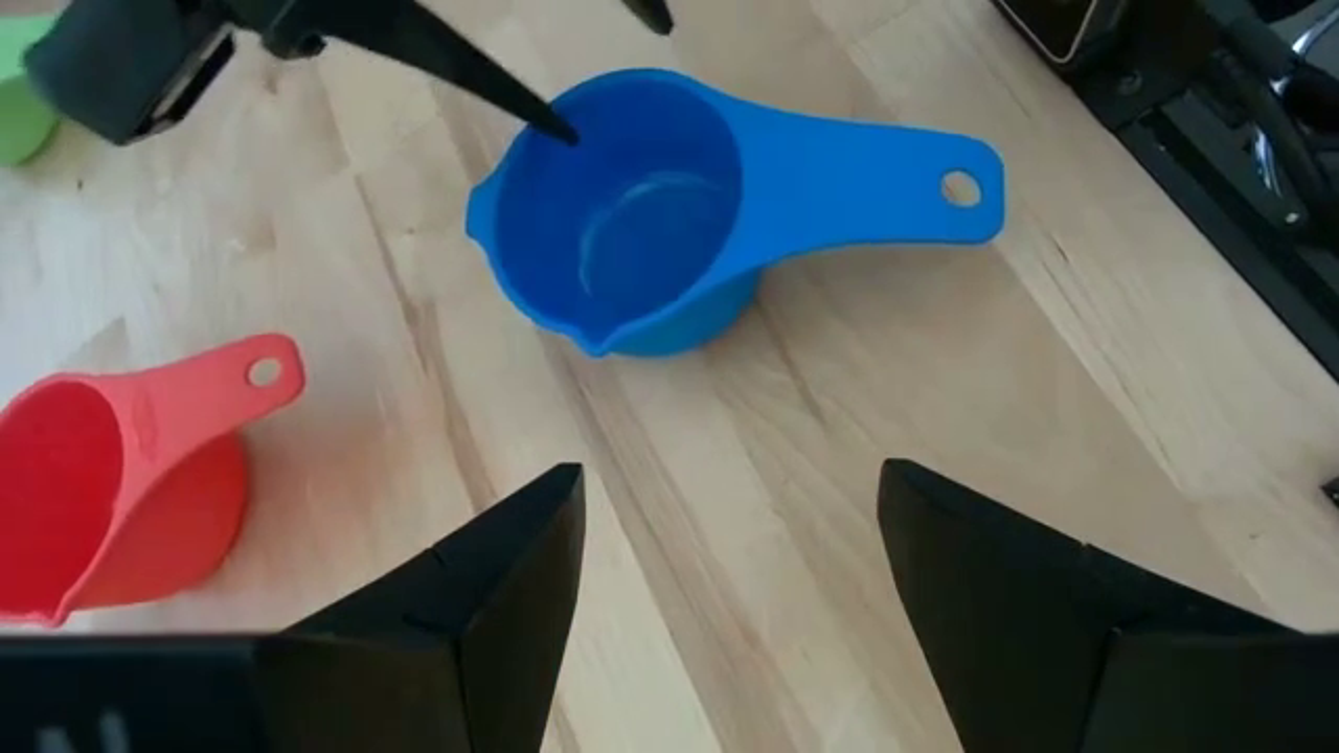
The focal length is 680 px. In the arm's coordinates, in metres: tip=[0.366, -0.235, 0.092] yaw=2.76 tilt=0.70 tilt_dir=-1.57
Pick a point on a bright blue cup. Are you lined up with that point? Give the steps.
Bright blue cup: at (634, 226)
Where the gripper would land, going straight down: (809, 538)
Offset right in the picture ≈ -0.053 m
Offset up in the picture ≈ 0.105 m
Picture right, in the arm's axes = (cos(yaw), sin(yaw)) = (cos(2.76), sin(2.76)) = (-0.928, 0.372)
Picture up, in the arm's axes = (-sin(yaw), cos(yaw)) = (-0.372, -0.928)
Move = offset right · picture right + offset up · picture up = -0.053 · (-0.928, 0.372) + 0.105 · (-0.372, -0.928) = (0.010, -0.117) m
Goal = tip + move = (0.366, -0.235) + (0.010, -0.117) = (0.376, -0.352) m
Length of the move = √(0.010² + (-0.117)²) = 0.117 m
Lined up (within 0.02 m)? 0.117 ≥ 0.02, so no
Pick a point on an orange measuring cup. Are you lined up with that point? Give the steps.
Orange measuring cup: at (128, 498)
Where the gripper would land, going straight down: (809, 538)
Offset right in the picture ≈ -0.204 m
Offset up in the picture ≈ 0.012 m
Picture right, in the arm's axes = (cos(yaw), sin(yaw)) = (cos(2.76), sin(2.76)) = (-0.928, 0.372)
Picture up, in the arm's axes = (-sin(yaw), cos(yaw)) = (-0.372, -0.928)
Move = offset right · picture right + offset up · picture up = -0.204 · (-0.928, 0.372) + 0.012 · (-0.372, -0.928) = (0.185, -0.087) m
Goal = tip + move = (0.366, -0.235) + (0.185, -0.087) = (0.551, -0.322) m
Length of the move = √(0.185² + (-0.087)²) = 0.204 m
Lined up (within 0.02 m)? 0.204 ≥ 0.02, so no
